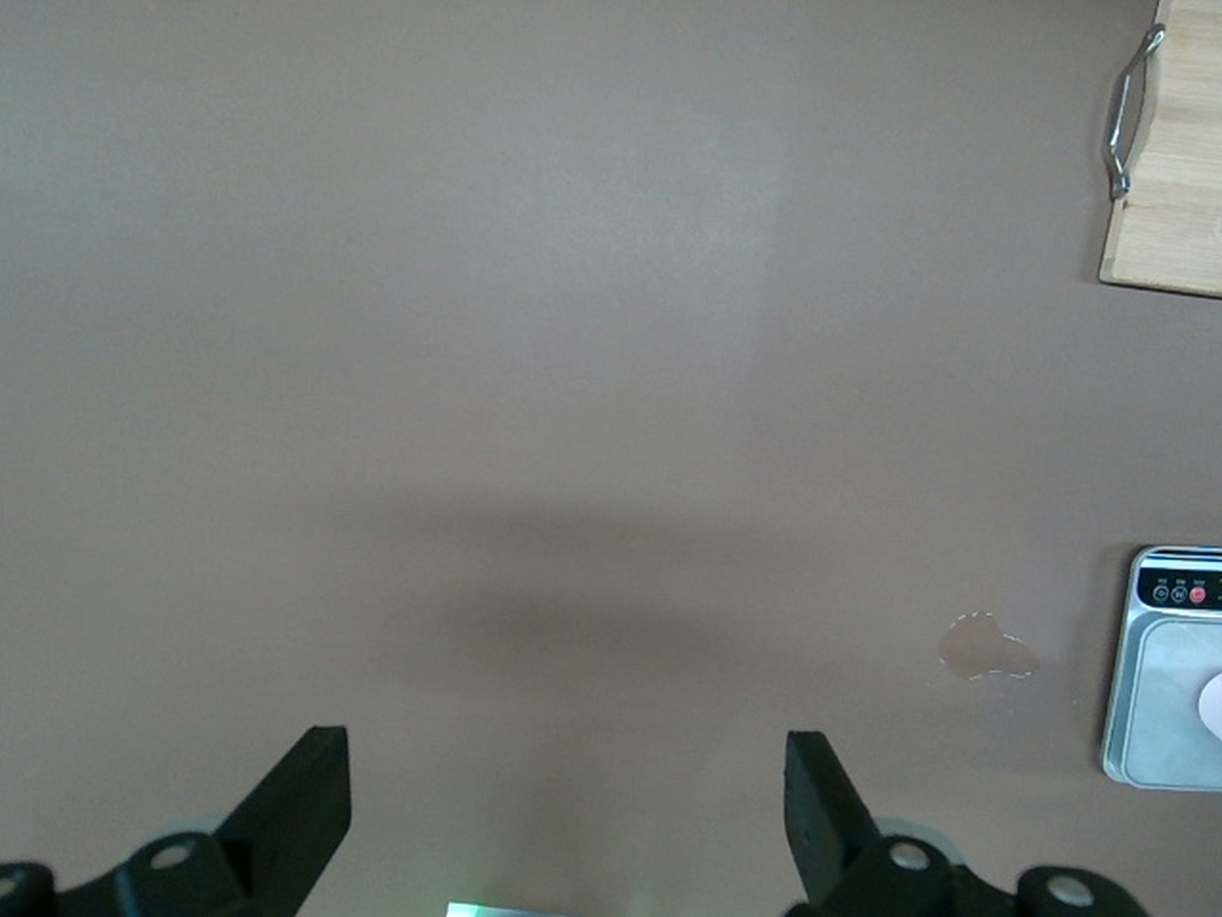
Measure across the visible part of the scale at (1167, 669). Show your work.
Actual span: about 19.7 cm
Edge pixels: (1160, 547), (1160, 789)
Span in pixels = 789 - 547 = 242 px
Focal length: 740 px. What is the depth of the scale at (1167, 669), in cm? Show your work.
Depth = focal length * actual span / span in pixels = 740 * 19.7 / 242 = 60.2 cm
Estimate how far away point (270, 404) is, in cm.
57.9
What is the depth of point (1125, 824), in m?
0.64
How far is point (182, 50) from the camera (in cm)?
53.3
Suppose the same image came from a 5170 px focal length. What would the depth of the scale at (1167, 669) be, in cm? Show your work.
Depth = focal length * actual span / span in pixels = 5170 * 19.7 / 242 = 420.9 cm
